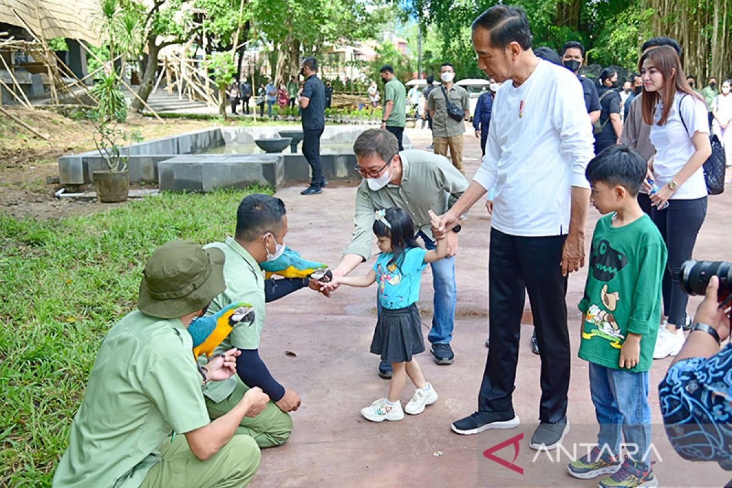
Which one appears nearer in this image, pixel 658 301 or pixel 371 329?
pixel 658 301

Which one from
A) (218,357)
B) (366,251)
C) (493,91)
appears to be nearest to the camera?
(218,357)

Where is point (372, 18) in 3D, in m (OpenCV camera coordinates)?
(0.31, -10.96, 33.34)

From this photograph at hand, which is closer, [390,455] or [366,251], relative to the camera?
[390,455]

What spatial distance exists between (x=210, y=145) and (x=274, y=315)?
459 inches

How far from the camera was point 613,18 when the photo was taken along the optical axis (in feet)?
88.4

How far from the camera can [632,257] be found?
2.71 metres

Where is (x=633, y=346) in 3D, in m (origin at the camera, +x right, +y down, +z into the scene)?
(1.04, 0.40, 2.66)

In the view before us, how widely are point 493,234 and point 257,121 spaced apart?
1951 centimetres

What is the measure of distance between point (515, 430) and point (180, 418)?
1.78m

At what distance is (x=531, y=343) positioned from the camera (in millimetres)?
4402

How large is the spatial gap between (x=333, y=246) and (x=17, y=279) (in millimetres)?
2930

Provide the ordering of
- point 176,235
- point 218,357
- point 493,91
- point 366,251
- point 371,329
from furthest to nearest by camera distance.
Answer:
point 493,91
point 176,235
point 371,329
point 366,251
point 218,357

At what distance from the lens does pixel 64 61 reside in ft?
82.4

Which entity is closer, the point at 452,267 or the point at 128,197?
the point at 452,267

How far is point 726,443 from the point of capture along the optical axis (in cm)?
155

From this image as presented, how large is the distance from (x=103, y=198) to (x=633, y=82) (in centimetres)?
771

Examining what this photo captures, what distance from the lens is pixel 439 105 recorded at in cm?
1012

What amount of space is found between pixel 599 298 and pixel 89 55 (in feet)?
87.3

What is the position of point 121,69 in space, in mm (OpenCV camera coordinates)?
(-4295, -3065, 12023)

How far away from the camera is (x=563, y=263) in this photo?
2.95 meters

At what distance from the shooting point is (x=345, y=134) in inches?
689

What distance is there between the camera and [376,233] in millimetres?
3531
